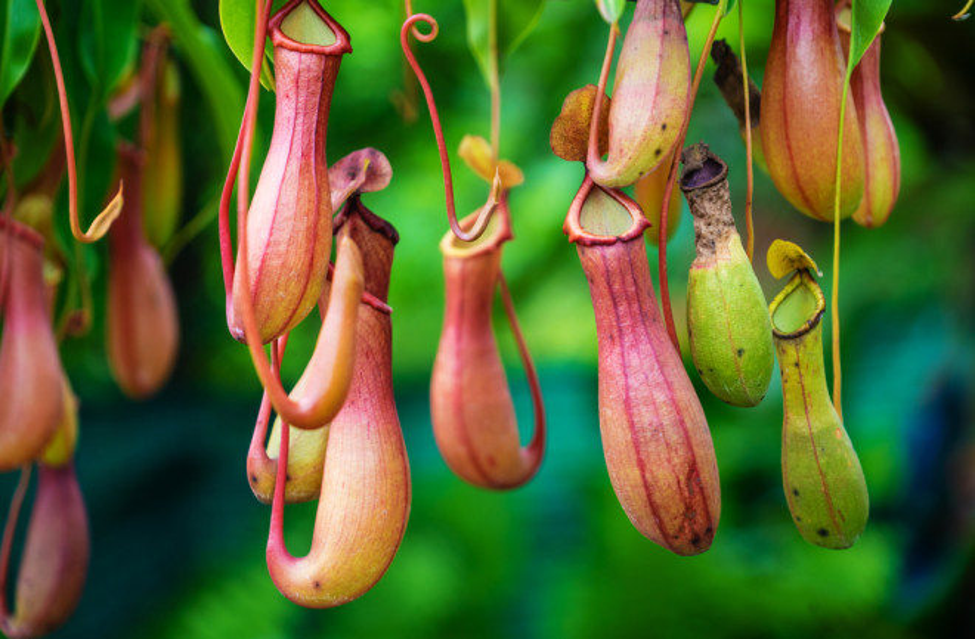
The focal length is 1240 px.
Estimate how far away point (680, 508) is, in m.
0.41
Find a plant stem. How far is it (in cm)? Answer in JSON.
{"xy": [836, 242], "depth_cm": 42.5}
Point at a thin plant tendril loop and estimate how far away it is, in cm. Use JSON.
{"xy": [440, 140], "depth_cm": 43.8}
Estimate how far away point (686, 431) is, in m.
0.41
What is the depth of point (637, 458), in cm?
41.2
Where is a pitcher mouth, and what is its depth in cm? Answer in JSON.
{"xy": [603, 216], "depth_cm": 44.5}
